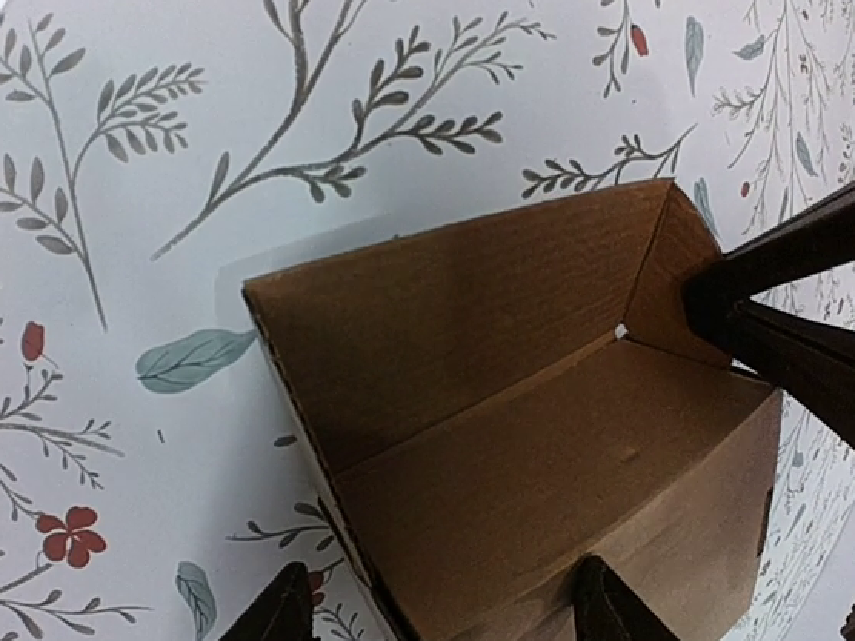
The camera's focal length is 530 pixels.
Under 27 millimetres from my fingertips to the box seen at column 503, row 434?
no
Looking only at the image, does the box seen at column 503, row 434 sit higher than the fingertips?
yes
